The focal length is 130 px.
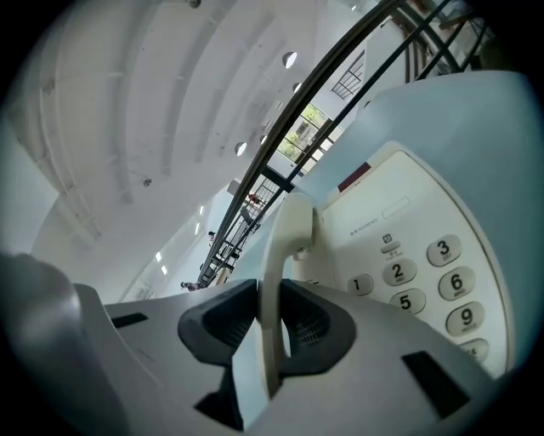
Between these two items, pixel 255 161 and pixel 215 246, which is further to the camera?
pixel 215 246

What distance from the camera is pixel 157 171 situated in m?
2.929

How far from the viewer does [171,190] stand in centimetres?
338.2

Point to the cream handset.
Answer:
[284, 246]

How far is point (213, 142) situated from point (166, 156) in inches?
77.50

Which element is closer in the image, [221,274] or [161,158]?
[221,274]

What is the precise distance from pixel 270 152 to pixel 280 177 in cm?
15.9

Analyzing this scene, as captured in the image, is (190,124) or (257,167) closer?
(257,167)

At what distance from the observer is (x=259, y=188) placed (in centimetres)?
650.8

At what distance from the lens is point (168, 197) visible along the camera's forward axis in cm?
323.5

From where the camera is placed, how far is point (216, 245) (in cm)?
140.6

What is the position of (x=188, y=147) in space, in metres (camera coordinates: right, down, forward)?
(-2.725, -2.231, 3.471)

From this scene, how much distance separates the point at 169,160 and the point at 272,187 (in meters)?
4.691

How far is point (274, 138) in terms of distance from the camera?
2.035ft

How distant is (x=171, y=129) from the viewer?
2.479m

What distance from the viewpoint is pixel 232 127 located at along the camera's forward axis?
451.6 centimetres

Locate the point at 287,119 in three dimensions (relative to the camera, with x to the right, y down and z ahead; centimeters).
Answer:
(7.9, -48.0, 55.0)

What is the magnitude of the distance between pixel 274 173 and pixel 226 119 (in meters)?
4.904
